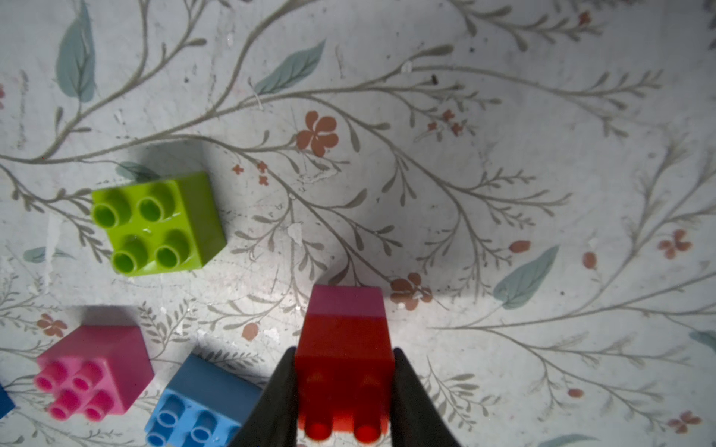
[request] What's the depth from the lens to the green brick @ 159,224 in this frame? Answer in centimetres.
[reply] Approx. 9 centimetres
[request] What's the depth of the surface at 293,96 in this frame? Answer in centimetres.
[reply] Approx. 9 centimetres
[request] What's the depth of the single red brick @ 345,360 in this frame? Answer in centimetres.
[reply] Approx. 8 centimetres
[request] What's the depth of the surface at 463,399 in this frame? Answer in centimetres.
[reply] Approx. 13 centimetres
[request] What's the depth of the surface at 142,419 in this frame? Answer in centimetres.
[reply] Approx. 15 centimetres
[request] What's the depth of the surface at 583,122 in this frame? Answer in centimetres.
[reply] Approx. 9 centimetres
